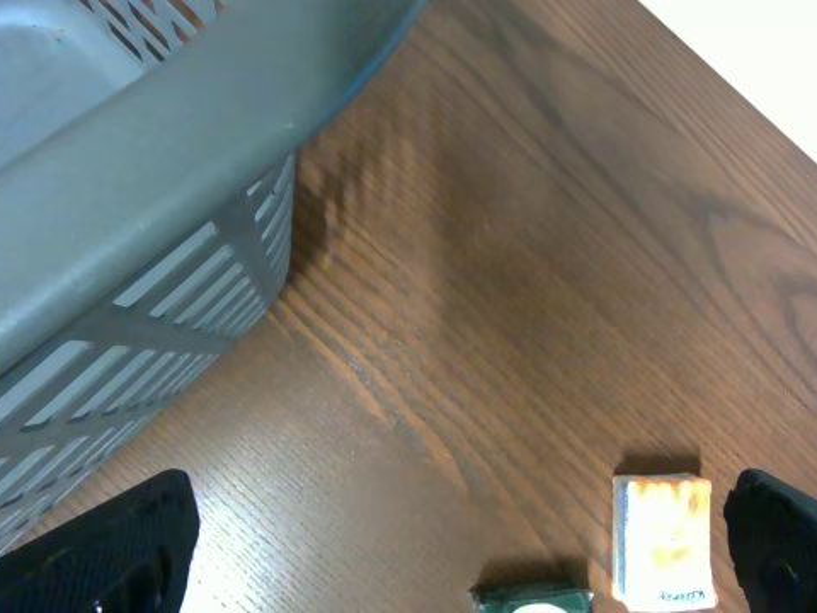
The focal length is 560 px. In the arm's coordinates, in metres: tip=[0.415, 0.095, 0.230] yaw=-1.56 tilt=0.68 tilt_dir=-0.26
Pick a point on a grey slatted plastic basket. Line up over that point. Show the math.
Grey slatted plastic basket: pixel (102, 167)
Where the gripper would land: (369, 442)
Gap right in the picture ≈ -0.055 m
Gap up in the picture ≈ 0.051 m
Picture right, in the arm's axes = (cos(yaw), sin(yaw)) = (cos(-1.56), sin(-1.56)) = (0.011, -1.000)
Picture up, in the arm's axes = (-sin(yaw), cos(yaw)) = (1.000, 0.011)
Move = gap right × picture right + gap up × picture up = -0.055 × (0.011, -1.000) + 0.051 × (1.000, 0.011) = (0.050, 0.056) m
Target = tip + move = (0.415, 0.095) + (0.050, 0.056) = (0.465, 0.151) m
Length of the move = √(0.050² + 0.056²) = 0.075 m
Lined up before moving (within 0.02 m)? 0.075 ≥ 0.02, so no
